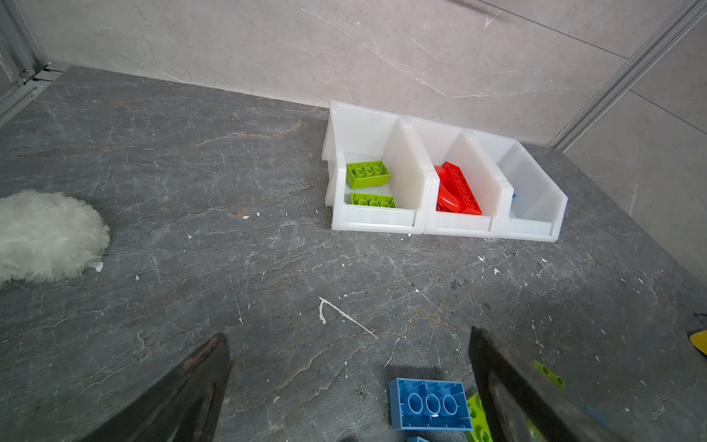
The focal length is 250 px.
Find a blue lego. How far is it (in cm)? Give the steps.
Pixel: (428, 404)
Edges: (390, 403), (466, 405)
Apparent size = √((466 − 390)² + (405 − 403)²) = 76 px
Physical size ≈ 6.8 cm
Depth = focal length × physical size ÷ apparent size = 250 × 6.8 ÷ 76 = 22.4 cm
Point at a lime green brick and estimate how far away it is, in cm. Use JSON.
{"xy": [369, 174], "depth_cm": 36.5}
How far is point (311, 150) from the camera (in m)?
0.403
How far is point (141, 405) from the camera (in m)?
0.061
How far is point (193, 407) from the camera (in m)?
0.079
